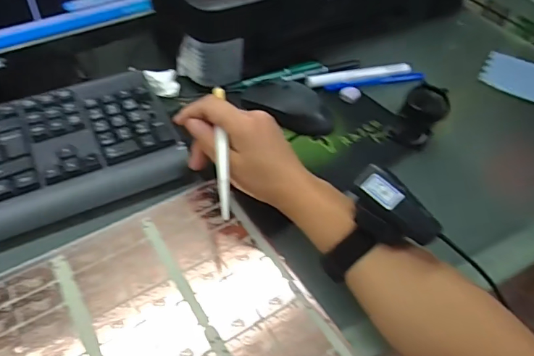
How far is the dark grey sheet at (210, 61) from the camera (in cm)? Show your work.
Opposite edges: (176, 61), (243, 61)
Actual size ~ 8.3 cm
Apparent size = 243 - 176 = 67 px
Focal length ~ 440 px
Distance = focal length * actual size / apparent size = 440 * 8.3 / 67 = 54.5 cm
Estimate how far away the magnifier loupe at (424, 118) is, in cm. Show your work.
Opposite edges: (435, 86), (407, 146)
Actual size ~ 7.4 cm
Apparent size = sqrt((435 - 407)**2 + (146 - 86)**2) = 66 px
Distance = focal length * actual size / apparent size = 440 * 7.4 / 66 = 49.3 cm
